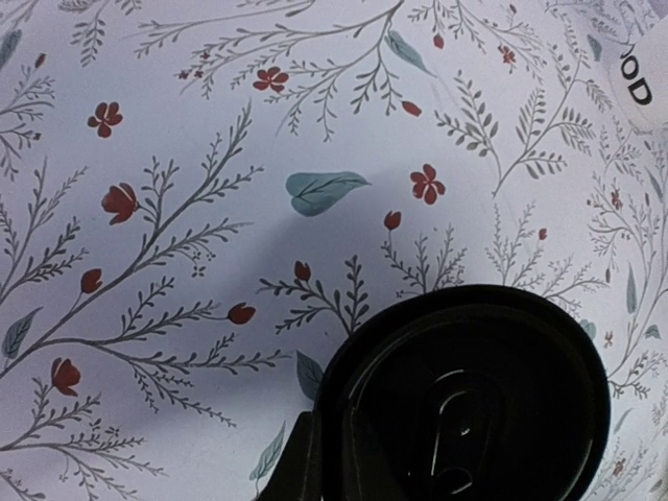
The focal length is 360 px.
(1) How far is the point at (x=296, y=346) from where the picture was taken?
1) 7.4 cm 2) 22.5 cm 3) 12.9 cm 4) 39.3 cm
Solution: 3
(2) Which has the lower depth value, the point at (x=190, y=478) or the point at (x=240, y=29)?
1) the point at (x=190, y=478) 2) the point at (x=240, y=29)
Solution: 1
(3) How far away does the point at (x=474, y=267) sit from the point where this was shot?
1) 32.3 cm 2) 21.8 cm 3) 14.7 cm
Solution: 3
